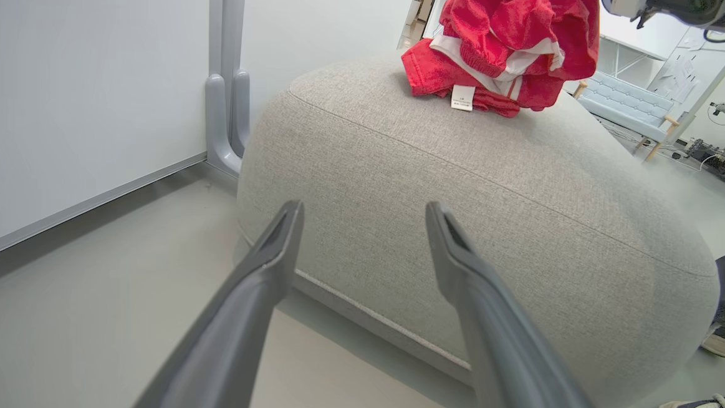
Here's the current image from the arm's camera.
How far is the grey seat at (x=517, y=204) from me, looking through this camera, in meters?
approx. 0.29 meters
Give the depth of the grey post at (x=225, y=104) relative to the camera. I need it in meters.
approx. 0.58 meters
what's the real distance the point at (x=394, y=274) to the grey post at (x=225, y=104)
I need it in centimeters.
approx. 47 centimeters
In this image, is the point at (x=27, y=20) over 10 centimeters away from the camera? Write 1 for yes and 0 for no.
1
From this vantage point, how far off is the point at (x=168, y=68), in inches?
approx. 18 inches
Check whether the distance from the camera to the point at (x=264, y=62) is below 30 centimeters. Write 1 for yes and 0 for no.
0
